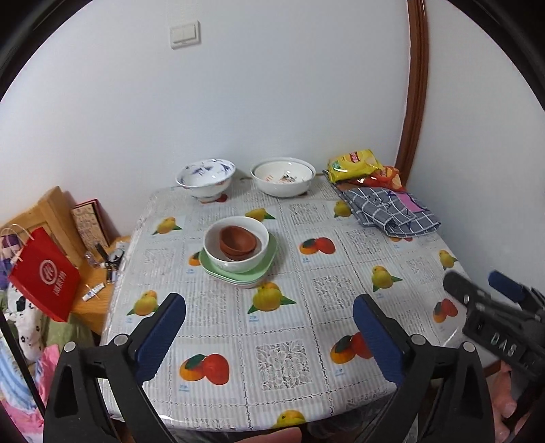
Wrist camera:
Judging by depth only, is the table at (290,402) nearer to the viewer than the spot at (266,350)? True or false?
True.
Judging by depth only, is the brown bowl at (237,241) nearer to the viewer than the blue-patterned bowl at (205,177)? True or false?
True.
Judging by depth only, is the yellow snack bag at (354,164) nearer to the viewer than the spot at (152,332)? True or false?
False.
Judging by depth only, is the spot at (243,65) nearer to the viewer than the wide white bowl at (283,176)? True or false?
True.
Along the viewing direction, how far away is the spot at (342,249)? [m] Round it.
0.46 meters.
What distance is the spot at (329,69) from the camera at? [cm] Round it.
Depth: 49 centimeters.
